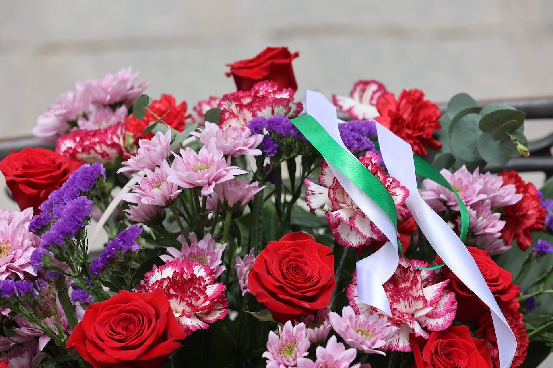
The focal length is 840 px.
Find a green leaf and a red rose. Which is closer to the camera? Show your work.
Green leaf: pixel (466, 137), depth ≈ 74.9 cm
Red rose: pixel (293, 277), depth ≈ 56.8 cm
Depths: 56.8 < 74.9
Closer: red rose
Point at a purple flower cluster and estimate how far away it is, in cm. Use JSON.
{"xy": [115, 247], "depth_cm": 56.1}
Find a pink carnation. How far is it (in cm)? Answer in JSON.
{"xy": [411, 303], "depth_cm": 58.2}
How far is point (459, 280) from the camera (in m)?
0.607
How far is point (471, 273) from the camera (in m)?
0.597
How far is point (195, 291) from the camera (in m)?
0.571
